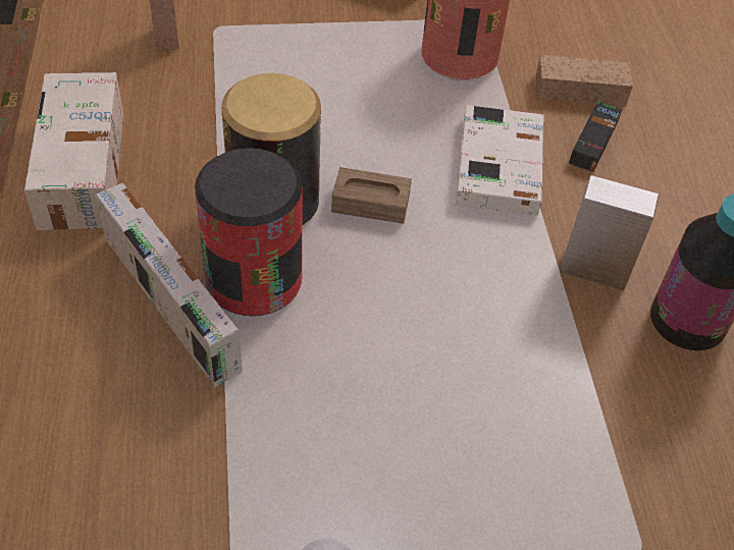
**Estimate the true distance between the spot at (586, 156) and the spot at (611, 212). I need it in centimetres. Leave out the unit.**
14.2

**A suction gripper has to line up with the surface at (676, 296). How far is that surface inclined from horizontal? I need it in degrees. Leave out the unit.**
90

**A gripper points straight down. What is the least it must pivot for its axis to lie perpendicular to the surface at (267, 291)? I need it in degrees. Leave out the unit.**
90

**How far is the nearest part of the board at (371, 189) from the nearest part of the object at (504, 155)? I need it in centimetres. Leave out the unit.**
3.9

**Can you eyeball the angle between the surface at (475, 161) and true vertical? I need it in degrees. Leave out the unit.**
90

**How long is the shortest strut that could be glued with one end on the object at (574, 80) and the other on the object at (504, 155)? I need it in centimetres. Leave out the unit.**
4.3

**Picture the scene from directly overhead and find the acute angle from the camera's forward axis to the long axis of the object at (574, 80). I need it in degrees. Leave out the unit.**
89

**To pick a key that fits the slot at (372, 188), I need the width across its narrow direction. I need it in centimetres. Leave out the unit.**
1.7

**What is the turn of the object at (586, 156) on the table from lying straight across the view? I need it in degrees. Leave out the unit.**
64

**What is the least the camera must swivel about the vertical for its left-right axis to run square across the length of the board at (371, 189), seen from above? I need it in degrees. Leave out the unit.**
84

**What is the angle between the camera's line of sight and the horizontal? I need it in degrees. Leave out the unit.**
51

